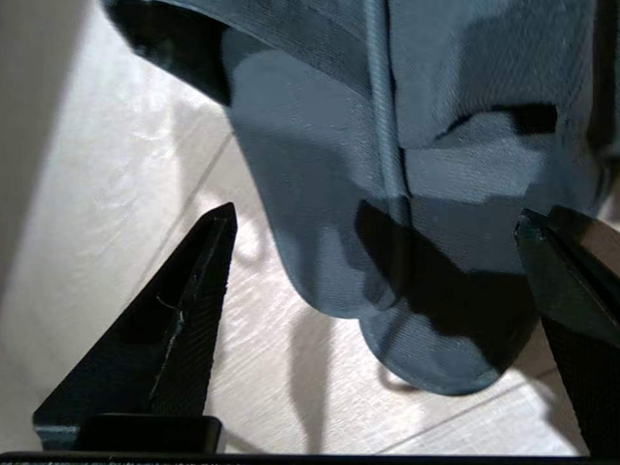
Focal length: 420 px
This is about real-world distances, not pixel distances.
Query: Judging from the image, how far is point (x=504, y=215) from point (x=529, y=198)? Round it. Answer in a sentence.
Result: The distance is about 1 cm.
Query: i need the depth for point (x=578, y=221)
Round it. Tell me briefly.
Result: About 15 cm from the camera.
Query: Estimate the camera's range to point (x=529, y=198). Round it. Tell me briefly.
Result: 14 cm, roughly.
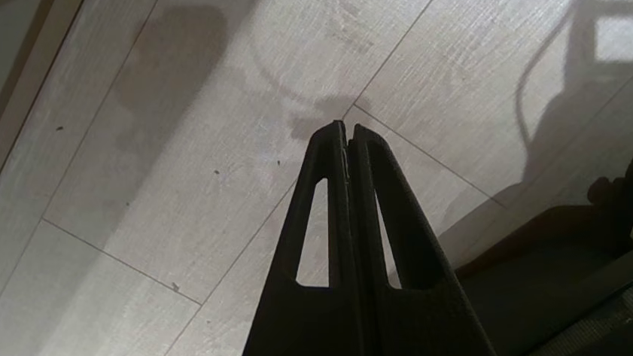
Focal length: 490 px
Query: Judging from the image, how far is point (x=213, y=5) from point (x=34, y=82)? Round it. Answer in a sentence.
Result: The distance is about 17 cm.
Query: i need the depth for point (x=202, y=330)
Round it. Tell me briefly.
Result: About 58 cm from the camera.
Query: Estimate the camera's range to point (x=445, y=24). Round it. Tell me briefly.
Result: 43 cm, roughly.
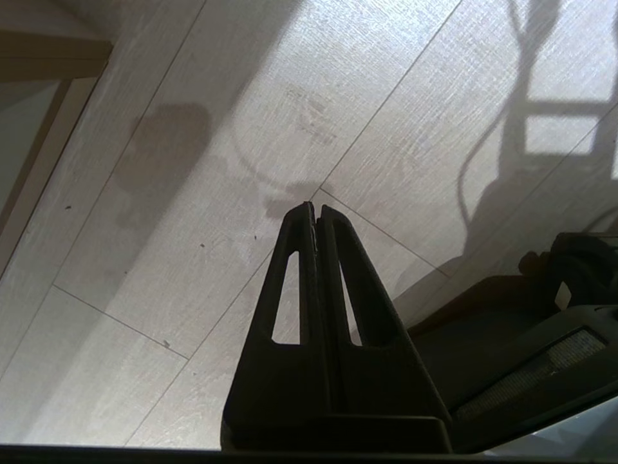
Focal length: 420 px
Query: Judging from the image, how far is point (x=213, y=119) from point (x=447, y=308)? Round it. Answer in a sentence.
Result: The distance is about 36 cm.
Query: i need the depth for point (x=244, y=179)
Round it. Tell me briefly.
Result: About 46 cm from the camera.
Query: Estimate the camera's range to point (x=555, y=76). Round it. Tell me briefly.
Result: 43 cm, roughly.
